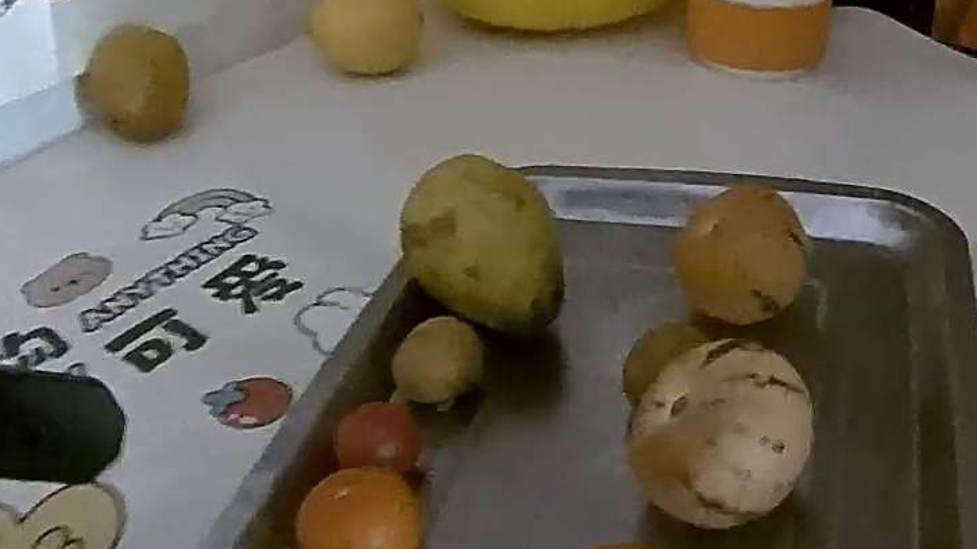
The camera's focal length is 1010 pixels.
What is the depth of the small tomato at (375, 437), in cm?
29.8
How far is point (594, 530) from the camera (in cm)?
27.2
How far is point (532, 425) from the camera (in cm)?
30.9
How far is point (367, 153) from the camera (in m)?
0.462
